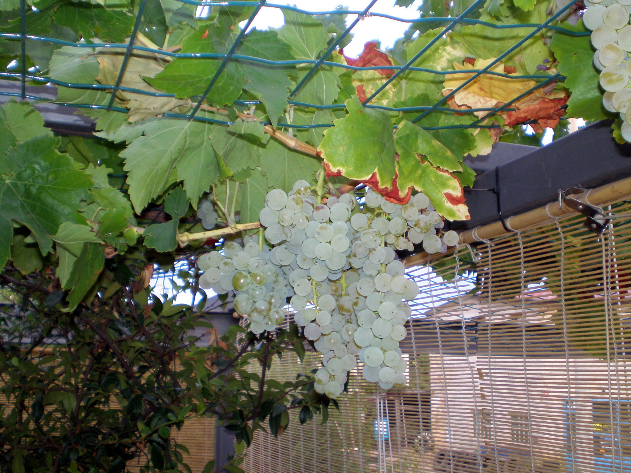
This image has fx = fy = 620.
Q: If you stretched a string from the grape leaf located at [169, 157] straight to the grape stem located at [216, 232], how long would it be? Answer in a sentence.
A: The 3D distance between the grape leaf located at [169, 157] and the grape stem located at [216, 232] comes to 0.077 m.
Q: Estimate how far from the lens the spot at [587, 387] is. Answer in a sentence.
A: From the viewpoint of this photo, the spot at [587, 387] is 0.573 m away.
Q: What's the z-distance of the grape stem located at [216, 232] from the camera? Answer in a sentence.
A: Judging by eye, the grape stem located at [216, 232] is 0.537 m from the camera.
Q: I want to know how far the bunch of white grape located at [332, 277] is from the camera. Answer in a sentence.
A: The bunch of white grape located at [332, 277] sits 0.540 m from the camera.
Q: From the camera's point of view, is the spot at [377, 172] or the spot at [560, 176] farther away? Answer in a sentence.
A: Of the spot at [560, 176] and the spot at [377, 172], the more distant from the viewpoint is the spot at [560, 176].
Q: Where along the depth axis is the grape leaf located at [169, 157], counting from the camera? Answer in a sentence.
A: Along the camera's viewing axis, the grape leaf located at [169, 157] is 0.501 m out.
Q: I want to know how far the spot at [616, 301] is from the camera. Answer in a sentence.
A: The estimated depth of the spot at [616, 301] from the camera is 0.538 m.
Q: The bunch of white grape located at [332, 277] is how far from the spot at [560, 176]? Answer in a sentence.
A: The estimated distance from the bunch of white grape located at [332, 277] to the spot at [560, 176] is 0.221 m.
